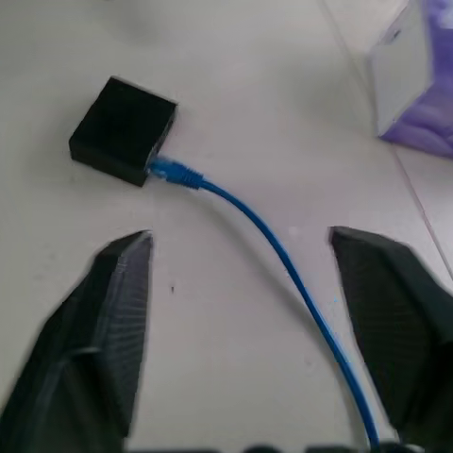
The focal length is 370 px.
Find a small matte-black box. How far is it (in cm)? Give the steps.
Location: (122, 132)
Edges: (87, 114), (159, 147)
Span in pixels = √((159 - 87)² + (147 - 114)²) = 79 px
Actual span ≈ 4.5 cm
Depth = focal length × actual span / span in pixels = 370 × 4.5 / 79 = 21.1 cm
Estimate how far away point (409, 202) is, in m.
0.250
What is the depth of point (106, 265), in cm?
7.5
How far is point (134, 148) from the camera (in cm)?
21.1
